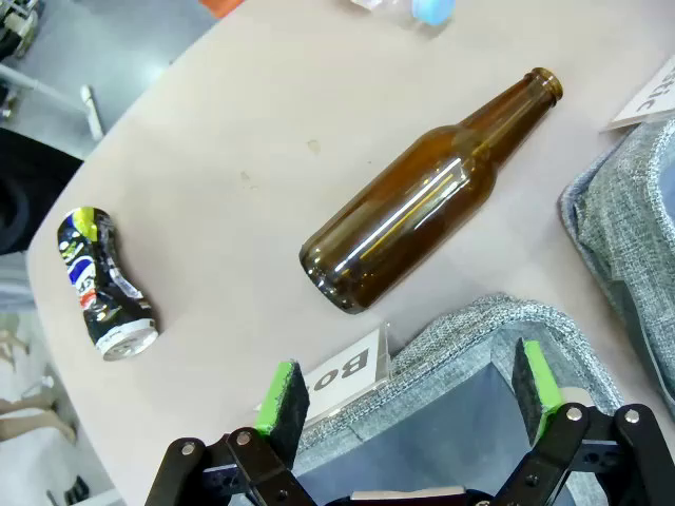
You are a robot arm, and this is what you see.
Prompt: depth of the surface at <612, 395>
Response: The surface at <612, 395> sits about 129 mm away.

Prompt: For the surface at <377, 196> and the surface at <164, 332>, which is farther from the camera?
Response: The surface at <164, 332> is further.

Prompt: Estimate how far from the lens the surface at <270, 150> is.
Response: It's 276 mm away.

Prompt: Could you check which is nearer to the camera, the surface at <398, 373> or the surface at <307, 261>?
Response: The closer one is the surface at <398, 373>.

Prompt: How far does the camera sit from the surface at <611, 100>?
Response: 210 mm from the camera.

